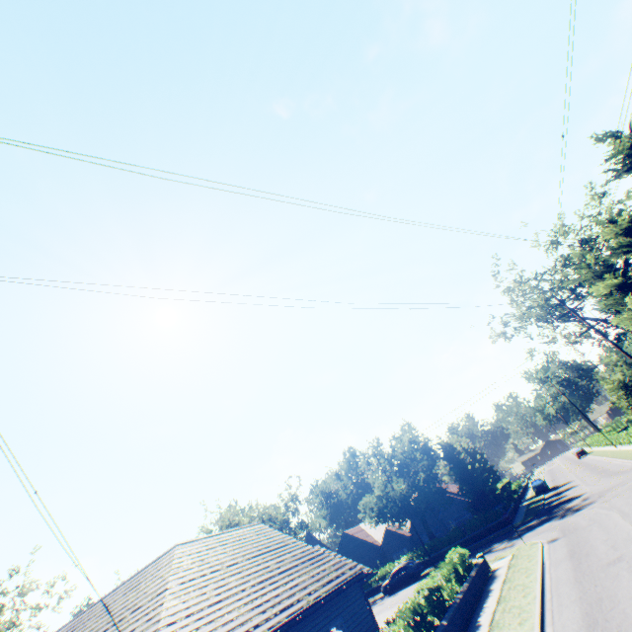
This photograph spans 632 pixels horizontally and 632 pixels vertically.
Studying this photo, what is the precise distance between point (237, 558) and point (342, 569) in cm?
489

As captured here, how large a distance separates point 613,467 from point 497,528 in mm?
12946

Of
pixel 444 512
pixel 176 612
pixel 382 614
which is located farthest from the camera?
pixel 444 512

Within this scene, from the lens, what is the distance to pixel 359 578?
565 inches

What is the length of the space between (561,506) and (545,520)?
3633 mm

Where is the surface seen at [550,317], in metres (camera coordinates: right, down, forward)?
(27.09, 0.17, 36.50)

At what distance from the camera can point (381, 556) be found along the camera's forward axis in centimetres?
4622

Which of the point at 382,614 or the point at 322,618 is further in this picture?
the point at 382,614

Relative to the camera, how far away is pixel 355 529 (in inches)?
2018

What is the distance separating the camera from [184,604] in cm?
1058

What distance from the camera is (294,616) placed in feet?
36.0

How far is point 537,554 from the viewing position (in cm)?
1739

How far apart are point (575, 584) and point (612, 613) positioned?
3.74 metres

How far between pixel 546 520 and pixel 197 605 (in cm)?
2689

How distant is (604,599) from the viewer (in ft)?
32.0

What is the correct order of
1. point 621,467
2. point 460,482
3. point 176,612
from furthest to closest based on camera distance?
point 460,482, point 621,467, point 176,612

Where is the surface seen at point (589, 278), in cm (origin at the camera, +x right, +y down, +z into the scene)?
(1798, -244, 2081)

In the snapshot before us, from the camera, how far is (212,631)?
9578 millimetres

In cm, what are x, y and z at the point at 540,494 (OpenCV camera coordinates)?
(2939, 2332, 4134)

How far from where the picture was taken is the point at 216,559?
13.9 meters

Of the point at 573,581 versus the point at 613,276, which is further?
the point at 613,276

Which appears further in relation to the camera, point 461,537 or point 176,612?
point 461,537

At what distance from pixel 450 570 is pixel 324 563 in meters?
7.60
